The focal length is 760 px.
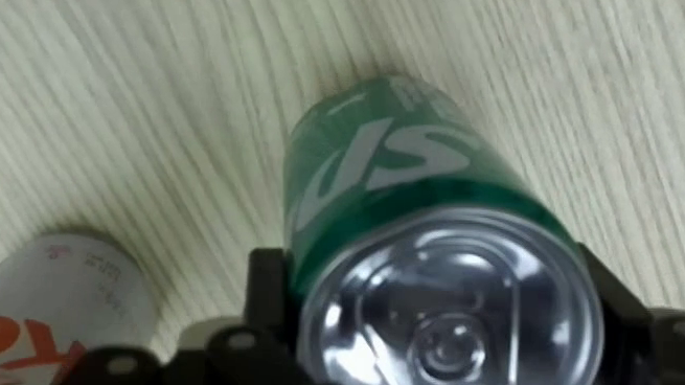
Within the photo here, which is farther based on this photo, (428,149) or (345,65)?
(345,65)

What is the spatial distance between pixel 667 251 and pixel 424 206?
153 mm

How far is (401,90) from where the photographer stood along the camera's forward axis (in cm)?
21.1

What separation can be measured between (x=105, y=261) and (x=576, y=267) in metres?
0.151

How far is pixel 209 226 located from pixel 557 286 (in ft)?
0.454

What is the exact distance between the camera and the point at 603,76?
0.792 feet

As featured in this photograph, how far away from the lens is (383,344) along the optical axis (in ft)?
0.473

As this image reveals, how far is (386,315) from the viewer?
143 mm

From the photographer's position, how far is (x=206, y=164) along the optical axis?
0.244 meters

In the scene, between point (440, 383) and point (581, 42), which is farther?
point (581, 42)

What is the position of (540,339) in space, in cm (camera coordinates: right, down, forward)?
(3.6, 2.7, 14.2)

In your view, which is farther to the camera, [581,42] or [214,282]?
[214,282]

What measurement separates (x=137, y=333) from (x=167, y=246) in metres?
0.036

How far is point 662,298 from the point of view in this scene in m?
0.267

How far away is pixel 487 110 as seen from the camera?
24.3 centimetres

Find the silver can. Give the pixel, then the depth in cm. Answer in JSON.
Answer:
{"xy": [40, 311], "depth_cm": 19.4}

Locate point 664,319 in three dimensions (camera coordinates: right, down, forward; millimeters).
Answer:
(54, 22, 134)

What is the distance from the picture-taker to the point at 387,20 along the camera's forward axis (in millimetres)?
232
